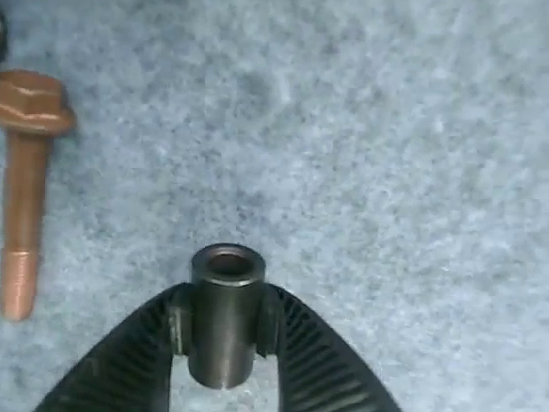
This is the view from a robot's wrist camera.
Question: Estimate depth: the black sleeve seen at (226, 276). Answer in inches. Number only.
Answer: 4.3

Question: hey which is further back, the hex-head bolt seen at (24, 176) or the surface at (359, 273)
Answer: surface at (359, 273)

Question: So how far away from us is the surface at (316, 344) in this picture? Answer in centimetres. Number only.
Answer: 10.1

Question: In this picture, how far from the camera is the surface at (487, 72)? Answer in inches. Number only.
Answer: 4.5

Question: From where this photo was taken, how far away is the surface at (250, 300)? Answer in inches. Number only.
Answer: 4.4

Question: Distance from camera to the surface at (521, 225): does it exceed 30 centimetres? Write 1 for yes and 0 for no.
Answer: 0

